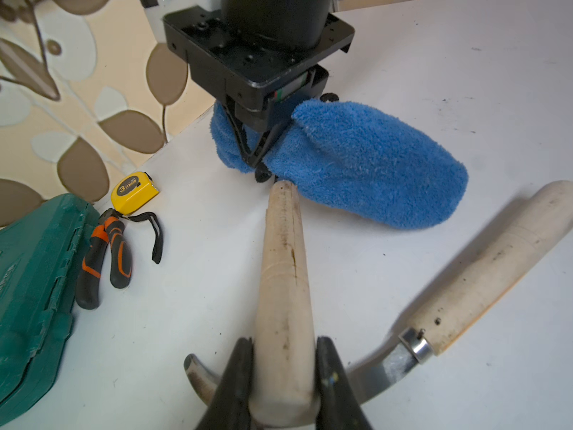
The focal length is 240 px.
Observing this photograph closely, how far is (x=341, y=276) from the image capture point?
183mm

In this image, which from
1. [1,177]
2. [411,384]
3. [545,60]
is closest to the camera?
[411,384]

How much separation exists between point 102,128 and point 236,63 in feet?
1.333

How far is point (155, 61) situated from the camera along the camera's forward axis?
416mm

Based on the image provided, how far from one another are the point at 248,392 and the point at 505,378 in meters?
0.135

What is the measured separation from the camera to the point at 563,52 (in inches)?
9.35

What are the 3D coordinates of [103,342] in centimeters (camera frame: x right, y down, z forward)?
(-17.2, 11.2, 22.4)

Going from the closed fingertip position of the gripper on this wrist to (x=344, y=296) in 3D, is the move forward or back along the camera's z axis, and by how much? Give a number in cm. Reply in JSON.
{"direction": "forward", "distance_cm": 7.8}

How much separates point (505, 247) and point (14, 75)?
0.556 metres

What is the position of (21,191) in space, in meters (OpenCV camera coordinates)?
(-0.404, -0.033, 0.361)

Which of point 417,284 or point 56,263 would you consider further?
point 56,263

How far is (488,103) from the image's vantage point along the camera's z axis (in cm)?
23.2

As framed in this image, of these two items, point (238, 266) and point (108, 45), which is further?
point (108, 45)

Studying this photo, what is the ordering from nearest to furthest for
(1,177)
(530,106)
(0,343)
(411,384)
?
(411,384) → (0,343) → (530,106) → (1,177)

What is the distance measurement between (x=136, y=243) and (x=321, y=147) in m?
0.260

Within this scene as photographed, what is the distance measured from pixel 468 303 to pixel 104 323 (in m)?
0.305

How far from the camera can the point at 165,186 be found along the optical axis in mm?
352

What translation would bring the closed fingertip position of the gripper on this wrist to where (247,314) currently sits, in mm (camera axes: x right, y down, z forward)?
(-31, 24, 96)

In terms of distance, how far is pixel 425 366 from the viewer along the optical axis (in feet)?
0.448

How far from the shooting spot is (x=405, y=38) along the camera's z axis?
362 mm

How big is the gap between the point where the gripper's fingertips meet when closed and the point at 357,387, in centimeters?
7.5

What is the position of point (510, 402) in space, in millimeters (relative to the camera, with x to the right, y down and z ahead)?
(108, 85, 117)

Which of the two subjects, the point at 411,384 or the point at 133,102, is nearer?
the point at 411,384

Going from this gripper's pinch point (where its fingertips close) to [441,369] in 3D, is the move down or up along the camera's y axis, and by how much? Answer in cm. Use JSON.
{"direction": "down", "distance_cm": 2.9}

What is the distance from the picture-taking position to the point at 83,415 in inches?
7.45

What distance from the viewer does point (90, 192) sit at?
1.374 ft

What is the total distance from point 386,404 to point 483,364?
0.054m
